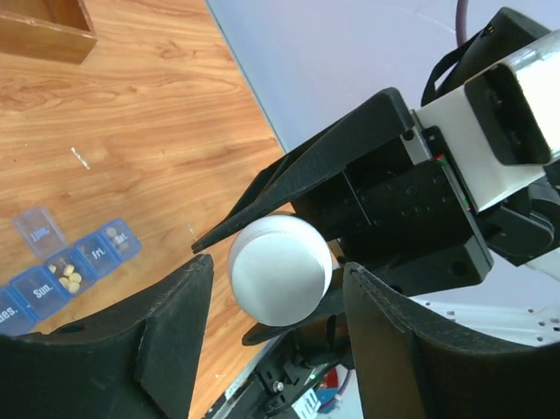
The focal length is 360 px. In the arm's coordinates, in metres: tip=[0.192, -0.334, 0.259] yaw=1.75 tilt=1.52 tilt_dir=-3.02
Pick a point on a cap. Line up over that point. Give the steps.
Cap: at (278, 268)
Where the gripper would land: (276, 268)
Gap right in the image ≈ 0.001 m
Gap up in the image ≈ -0.001 m
Image right, in the arm's axes = (cos(yaw), sin(yaw)) = (cos(1.75), sin(1.75)) = (-0.178, 0.984)
Image up, in the arm's axes = (-sin(yaw), cos(yaw)) = (-0.984, -0.178)
Move = gap right * image right + gap up * image up = 0.001 * (-0.178, 0.984) + (-0.001) * (-0.984, -0.178) = (0.001, 0.001) m
Target = tip + move = (0.192, -0.334) + (0.001, 0.001) = (0.193, -0.333) m
Distance to move = sqrt(0.001^2 + 0.001^2) = 0.001 m
Lined up already (within 0.02 m)? 0.001 < 0.02, so yes
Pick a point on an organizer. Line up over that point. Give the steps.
Organizer: at (62, 280)
Where the gripper would land: (276, 268)
Gap right in the image ≈ -0.021 m
Gap up in the image ≈ 0.062 m, ignoring height (the point only appears below the landing spot because of the viewpoint)
Image right, in the arm's axes = (cos(yaw), sin(yaw)) = (cos(1.75), sin(1.75)) = (-0.178, 0.984)
Image up, in the arm's axes = (-sin(yaw), cos(yaw)) = (-0.984, -0.178)
Move = gap right * image right + gap up * image up = -0.021 * (-0.178, 0.984) + 0.062 * (-0.984, -0.178) = (-0.057, -0.032) m
Target = tip + move = (0.192, -0.334) + (-0.057, -0.032) = (0.135, -0.366) m
Distance to move = sqrt((-0.057)^2 + (-0.032)^2) = 0.065 m
Lined up already (within 0.02 m)? 0.065 >= 0.02, so no
